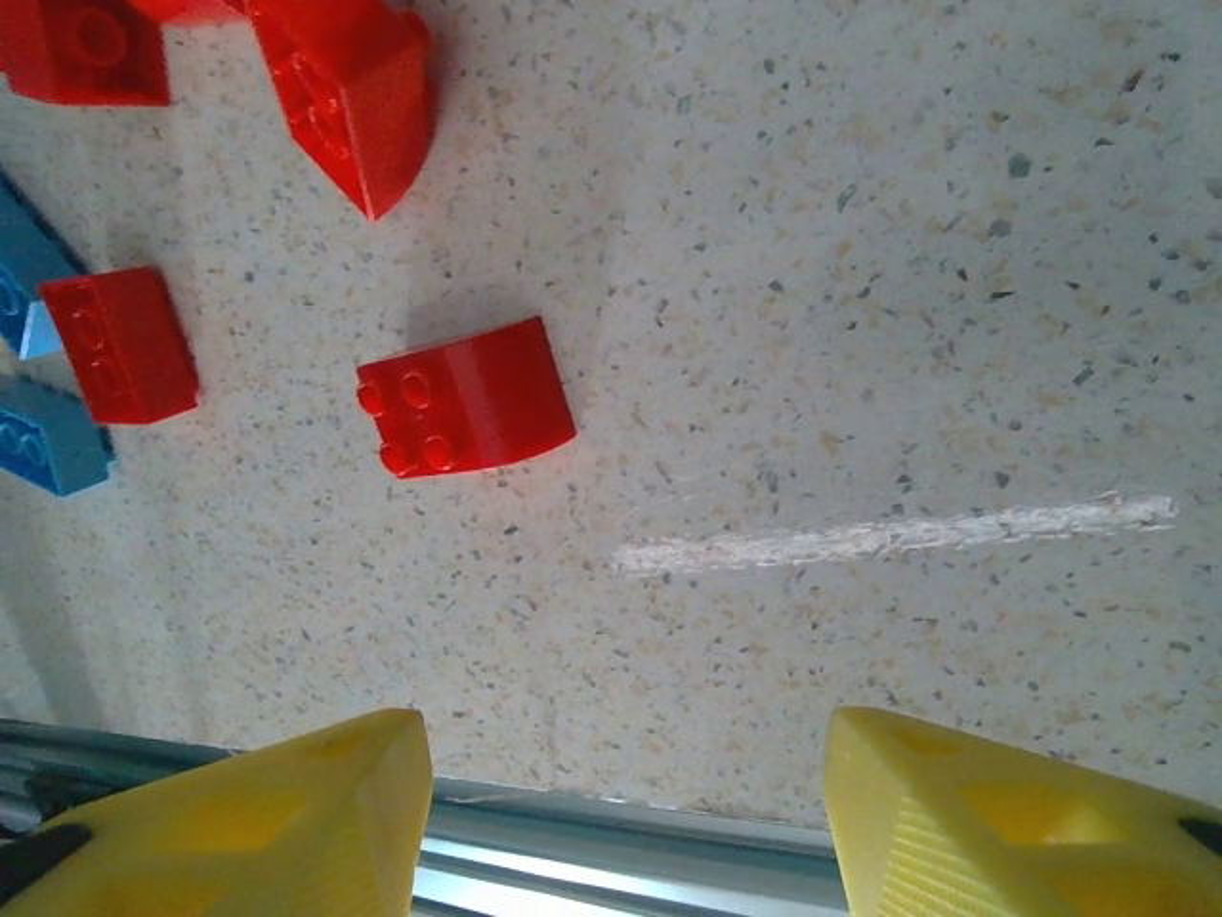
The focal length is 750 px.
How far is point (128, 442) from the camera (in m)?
0.29
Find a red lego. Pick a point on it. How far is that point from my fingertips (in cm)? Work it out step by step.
Where the fingertips would meet: pixel (624, 744), depth ≈ 9.3 cm
Red lego: pixel (478, 402), depth ≈ 17.7 cm
Forward = object depth − fingertip depth = 17.7 − 9.3 = 8.4 cm
Right of the fingertips ≈ -3.3 cm
Down from the fingertips ≈ -5.0 cm
Straight-line distance = √(forward² + right² + down²) = √(8.4² + (-3.3)² + (-5.0)²) = 10.3 cm
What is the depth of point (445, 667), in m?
0.25
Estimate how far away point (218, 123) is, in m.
0.21
